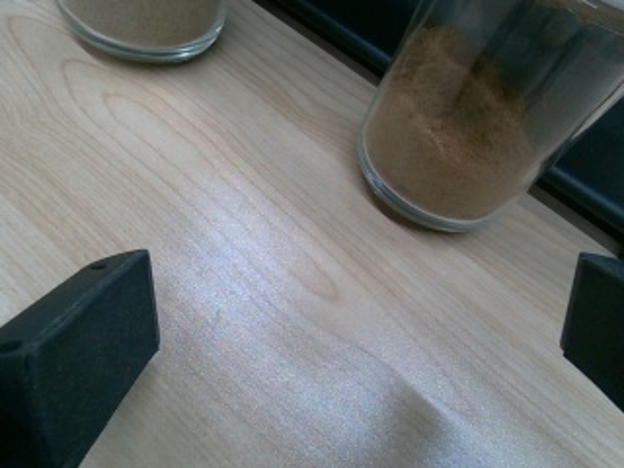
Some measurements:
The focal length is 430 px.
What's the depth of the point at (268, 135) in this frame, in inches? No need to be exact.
6 inches

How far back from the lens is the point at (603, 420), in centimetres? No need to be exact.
12 centimetres

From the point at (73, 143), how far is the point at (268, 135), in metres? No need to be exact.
0.06 metres

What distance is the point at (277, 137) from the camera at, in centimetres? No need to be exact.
16 centimetres

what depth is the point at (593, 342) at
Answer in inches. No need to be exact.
3 inches

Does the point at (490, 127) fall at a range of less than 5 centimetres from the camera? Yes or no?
No

